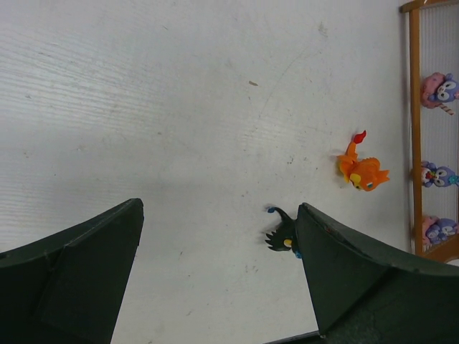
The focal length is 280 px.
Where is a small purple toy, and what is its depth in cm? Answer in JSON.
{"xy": [442, 175], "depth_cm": 48.9}
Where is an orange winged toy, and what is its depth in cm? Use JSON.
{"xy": [366, 175], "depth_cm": 37.4}
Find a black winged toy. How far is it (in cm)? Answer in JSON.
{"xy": [282, 239], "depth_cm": 35.0}
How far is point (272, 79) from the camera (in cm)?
33.6
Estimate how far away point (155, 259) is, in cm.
30.1
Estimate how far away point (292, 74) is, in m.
0.349
